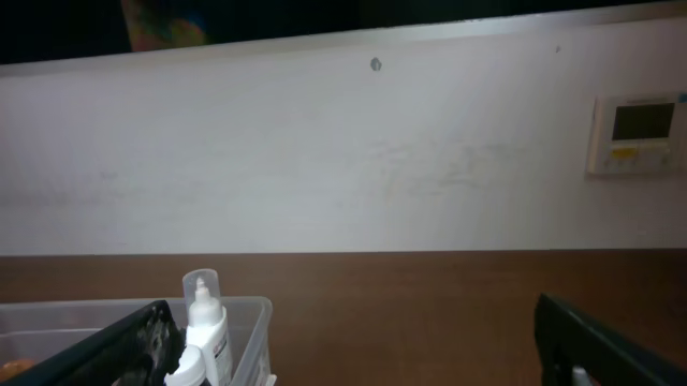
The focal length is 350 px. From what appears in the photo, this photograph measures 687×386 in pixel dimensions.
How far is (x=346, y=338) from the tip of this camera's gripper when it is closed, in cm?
36.9

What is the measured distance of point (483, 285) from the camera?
524 mm

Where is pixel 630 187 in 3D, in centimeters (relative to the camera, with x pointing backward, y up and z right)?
(-56.6, 0.8, 47.7)

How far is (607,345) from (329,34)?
576 millimetres

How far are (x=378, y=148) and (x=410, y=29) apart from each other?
0.638 ft

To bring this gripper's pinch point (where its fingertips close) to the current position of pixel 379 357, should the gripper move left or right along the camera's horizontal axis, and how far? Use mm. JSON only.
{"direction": "right", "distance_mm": 45}

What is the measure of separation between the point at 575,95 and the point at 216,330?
597mm

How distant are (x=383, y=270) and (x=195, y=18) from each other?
0.538m

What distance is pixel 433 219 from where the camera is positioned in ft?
2.056

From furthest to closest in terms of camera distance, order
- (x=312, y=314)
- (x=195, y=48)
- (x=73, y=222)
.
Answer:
(x=73, y=222), (x=195, y=48), (x=312, y=314)

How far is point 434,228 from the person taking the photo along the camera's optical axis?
63.1cm

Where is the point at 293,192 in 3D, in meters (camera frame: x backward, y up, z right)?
(-0.645, -0.001, -0.086)

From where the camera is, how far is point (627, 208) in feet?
1.892

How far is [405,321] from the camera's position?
1.498 feet

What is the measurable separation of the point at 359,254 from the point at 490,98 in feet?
1.148

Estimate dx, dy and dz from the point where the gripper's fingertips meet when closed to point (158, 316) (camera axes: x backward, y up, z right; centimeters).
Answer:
(1.2, 0.5, -4.3)

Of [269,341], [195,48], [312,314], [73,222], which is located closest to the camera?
[269,341]

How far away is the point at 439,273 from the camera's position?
1.847 ft

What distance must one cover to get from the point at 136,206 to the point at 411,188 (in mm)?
540

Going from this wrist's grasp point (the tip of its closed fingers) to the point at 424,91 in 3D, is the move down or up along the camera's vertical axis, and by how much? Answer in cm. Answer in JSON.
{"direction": "up", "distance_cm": 19.8}

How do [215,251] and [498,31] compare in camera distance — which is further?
[215,251]

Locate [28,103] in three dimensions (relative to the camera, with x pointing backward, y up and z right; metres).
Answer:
(-0.658, 0.168, -0.595)

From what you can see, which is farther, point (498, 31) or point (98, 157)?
point (98, 157)

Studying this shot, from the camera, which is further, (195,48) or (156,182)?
(156,182)

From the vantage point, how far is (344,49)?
0.564 metres

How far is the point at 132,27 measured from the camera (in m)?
0.613

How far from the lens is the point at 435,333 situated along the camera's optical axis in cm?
43.0
